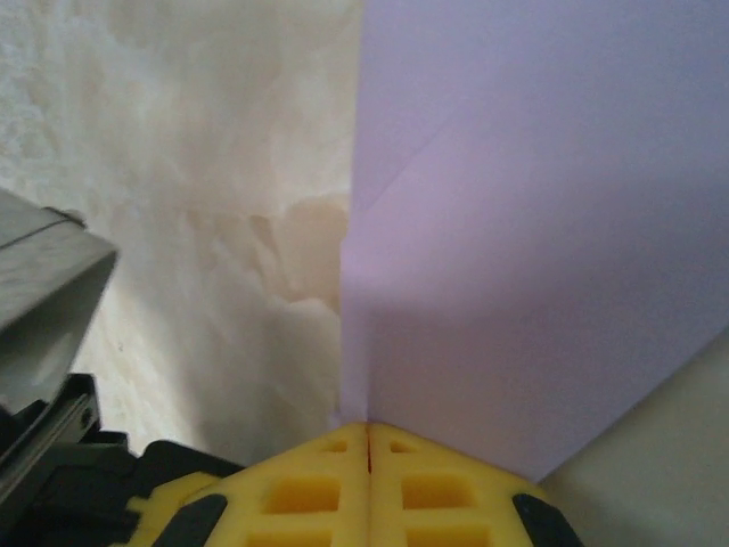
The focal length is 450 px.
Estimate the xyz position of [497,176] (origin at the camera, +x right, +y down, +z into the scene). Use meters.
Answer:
(0.019, -0.015, 0.066)

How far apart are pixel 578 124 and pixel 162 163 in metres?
0.132

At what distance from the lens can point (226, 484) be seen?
6.7 cm

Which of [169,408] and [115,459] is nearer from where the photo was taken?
[115,459]

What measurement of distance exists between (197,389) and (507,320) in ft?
0.427

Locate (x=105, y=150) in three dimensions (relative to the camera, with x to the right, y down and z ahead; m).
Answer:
(-0.106, -0.052, 0.181)

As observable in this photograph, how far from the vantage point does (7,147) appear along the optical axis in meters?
0.306

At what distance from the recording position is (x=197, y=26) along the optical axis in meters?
0.119

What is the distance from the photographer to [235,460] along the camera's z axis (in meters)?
0.152

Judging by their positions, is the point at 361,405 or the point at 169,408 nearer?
the point at 361,405

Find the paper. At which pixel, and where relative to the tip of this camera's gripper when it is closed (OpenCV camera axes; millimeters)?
(537, 228), offset (24, -42, -30)

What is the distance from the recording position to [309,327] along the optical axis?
110 mm

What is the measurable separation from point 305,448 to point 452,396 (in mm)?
27

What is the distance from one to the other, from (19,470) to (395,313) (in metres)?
0.095

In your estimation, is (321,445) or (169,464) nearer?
(321,445)

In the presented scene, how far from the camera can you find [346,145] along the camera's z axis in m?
0.090

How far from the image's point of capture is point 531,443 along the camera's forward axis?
0.069 m

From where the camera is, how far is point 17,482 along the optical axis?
9.7cm
